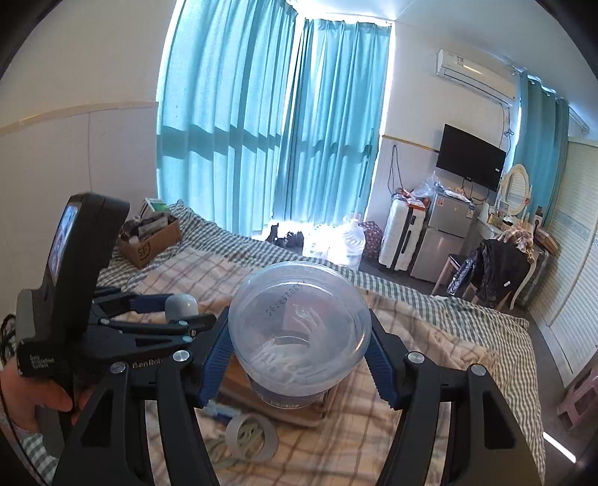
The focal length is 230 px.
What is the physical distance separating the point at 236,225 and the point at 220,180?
1.564 ft

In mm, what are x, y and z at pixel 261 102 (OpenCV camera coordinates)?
(-287, -1151, 1503)

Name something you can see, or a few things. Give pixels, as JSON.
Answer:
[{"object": "clear round plastic tub", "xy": [299, 329]}]

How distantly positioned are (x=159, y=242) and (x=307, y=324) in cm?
73.0

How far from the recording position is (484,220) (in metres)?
1.635

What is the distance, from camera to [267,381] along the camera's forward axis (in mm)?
89

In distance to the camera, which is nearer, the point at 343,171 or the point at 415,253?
the point at 415,253

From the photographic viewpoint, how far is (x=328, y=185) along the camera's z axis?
2.333m

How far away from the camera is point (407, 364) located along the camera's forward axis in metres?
0.070

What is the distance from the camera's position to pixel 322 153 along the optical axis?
7.212 ft

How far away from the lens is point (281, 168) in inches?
89.75

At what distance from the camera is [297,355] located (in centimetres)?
9.5

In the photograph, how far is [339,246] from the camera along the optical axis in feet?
5.876

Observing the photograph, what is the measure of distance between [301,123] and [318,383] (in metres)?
2.427

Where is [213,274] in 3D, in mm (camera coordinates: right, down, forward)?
(-234, 65, 599)

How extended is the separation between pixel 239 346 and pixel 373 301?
50.8 centimetres

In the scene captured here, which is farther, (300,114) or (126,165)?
(300,114)

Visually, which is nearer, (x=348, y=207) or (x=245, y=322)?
(x=245, y=322)
